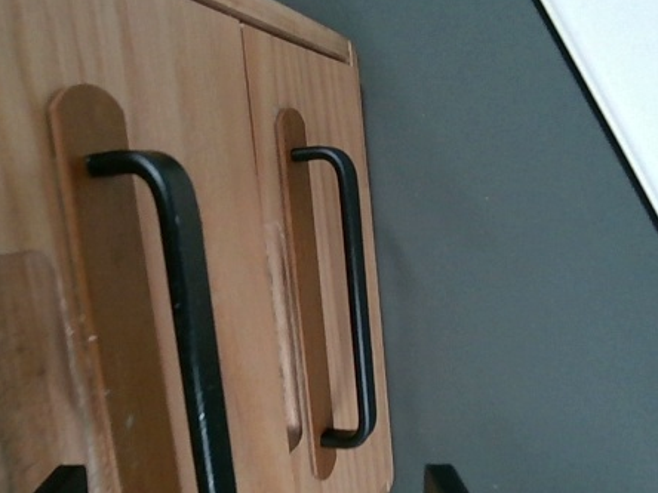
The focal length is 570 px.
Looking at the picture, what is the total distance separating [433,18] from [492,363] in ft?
0.808

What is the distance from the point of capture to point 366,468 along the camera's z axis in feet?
1.327

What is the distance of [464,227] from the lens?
41.6 centimetres

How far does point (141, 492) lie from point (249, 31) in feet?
0.687

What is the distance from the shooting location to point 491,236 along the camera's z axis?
409mm

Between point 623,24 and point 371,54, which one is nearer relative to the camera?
point 623,24

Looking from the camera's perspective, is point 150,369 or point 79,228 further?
point 150,369

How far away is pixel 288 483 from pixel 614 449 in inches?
9.57

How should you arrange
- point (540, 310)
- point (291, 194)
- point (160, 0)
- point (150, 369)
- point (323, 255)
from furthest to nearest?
1. point (540, 310)
2. point (323, 255)
3. point (291, 194)
4. point (160, 0)
5. point (150, 369)

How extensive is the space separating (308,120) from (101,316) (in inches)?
7.85

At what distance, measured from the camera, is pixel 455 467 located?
1.459ft

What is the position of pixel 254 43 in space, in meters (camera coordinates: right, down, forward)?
(-0.036, -0.098, 0.279)

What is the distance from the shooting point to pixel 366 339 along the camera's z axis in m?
0.313

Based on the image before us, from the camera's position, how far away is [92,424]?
0.163 meters

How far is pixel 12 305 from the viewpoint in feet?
0.465

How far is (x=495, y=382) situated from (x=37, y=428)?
34.6 centimetres

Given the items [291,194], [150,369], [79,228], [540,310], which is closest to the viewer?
[79,228]

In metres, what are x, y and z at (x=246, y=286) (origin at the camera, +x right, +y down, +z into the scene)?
(-0.038, 0.018, 0.259)

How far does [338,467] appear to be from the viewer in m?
0.353

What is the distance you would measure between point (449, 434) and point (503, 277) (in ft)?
0.429

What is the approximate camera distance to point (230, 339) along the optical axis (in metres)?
0.243

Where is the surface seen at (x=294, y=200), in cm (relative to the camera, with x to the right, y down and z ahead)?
(-1.9, -2.4, 30.7)

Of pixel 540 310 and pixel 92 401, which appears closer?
pixel 92 401
